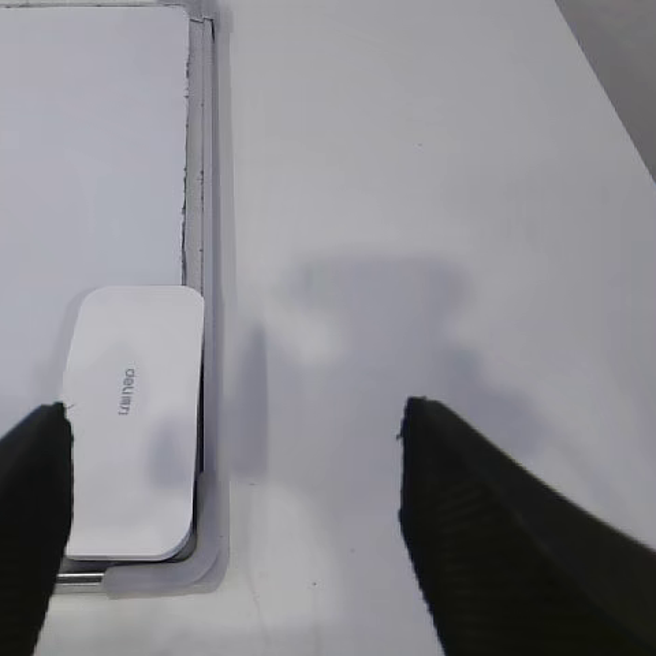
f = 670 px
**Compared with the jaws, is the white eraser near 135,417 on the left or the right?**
The answer is left.

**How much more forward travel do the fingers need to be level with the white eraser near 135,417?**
The white eraser near 135,417 is 14 cm ahead.

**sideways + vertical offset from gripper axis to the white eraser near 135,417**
It's 4 cm to the left and 9 cm down in the gripper's frame.

